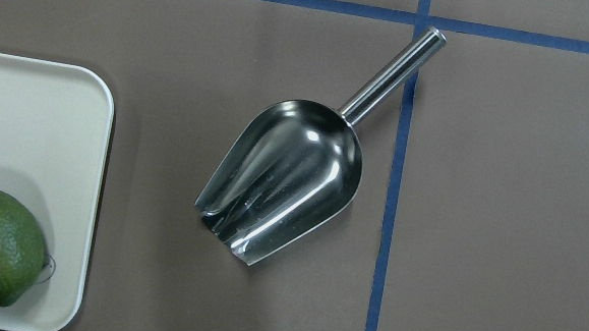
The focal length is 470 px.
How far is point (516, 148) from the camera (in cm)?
39.9
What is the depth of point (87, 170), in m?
0.392
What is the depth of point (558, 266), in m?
0.401
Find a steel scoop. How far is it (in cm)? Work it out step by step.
Pixel: (290, 173)
Opposite edges: (221, 241), (433, 28)
Span in pixels = sqrt((433 - 221)^2 + (241 - 28)^2) = 301 px
True span ≈ 23.7 cm
Depth = focal length * true span / span in pixels = 470 * 23.7 / 301 = 37.0 cm
